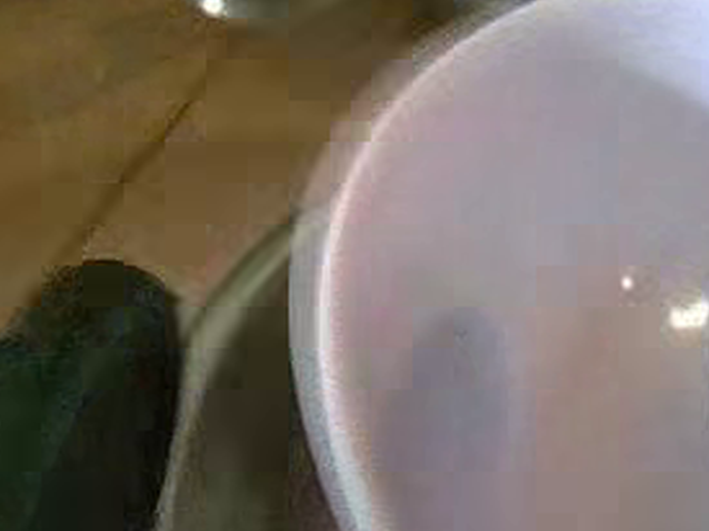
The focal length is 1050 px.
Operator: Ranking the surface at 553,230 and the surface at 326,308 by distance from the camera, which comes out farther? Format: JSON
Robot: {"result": "surface at 553,230"}
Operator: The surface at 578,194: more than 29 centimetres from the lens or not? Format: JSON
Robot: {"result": false}
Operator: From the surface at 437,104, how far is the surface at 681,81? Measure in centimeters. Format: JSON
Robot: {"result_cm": 4.5}
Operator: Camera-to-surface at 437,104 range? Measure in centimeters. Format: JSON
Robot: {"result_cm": 11.8}
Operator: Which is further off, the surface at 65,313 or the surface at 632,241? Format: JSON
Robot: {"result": "surface at 632,241"}
